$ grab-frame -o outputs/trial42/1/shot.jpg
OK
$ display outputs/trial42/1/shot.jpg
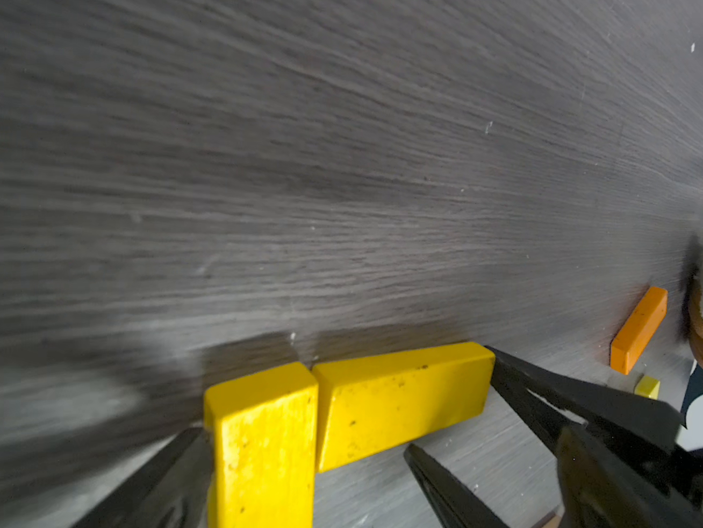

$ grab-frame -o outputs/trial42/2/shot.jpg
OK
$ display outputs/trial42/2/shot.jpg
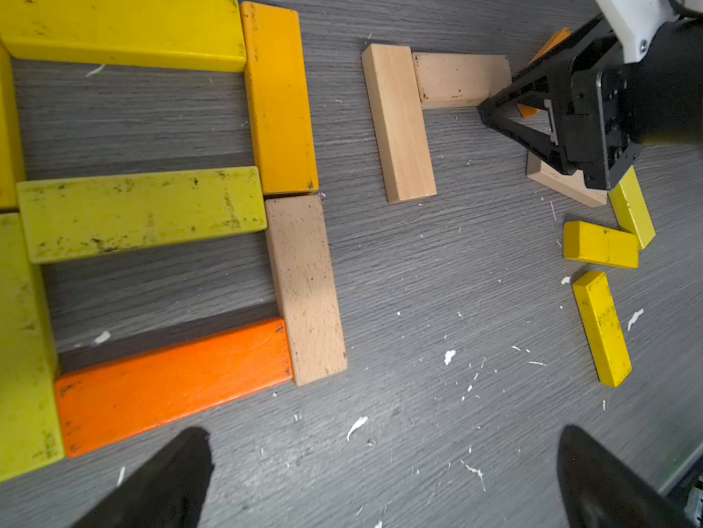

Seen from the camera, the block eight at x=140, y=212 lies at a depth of sixteen centimetres.
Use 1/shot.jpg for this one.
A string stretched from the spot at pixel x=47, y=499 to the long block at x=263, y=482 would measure five centimetres.
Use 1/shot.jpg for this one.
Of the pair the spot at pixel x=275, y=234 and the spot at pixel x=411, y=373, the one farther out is the spot at pixel x=411, y=373.
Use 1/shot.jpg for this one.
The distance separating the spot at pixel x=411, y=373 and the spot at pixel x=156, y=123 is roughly eleven centimetres.
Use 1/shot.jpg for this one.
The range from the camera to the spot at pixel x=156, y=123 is eight centimetres.
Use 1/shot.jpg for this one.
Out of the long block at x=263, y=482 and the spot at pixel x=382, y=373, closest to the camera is the long block at x=263, y=482.
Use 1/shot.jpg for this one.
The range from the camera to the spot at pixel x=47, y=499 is nine centimetres.
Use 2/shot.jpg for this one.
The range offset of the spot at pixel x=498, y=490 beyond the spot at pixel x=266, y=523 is seven centimetres.
